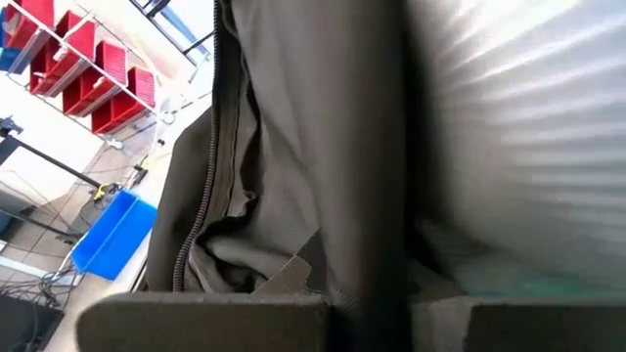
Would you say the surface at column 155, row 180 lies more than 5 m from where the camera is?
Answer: No
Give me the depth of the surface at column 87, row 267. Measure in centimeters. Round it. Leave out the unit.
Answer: 207
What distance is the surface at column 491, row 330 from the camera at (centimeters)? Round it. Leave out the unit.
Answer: 4
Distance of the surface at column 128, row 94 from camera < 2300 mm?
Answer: No
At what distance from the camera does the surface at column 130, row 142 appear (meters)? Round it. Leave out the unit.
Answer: 3.79
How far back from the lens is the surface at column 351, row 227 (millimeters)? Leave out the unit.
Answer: 80
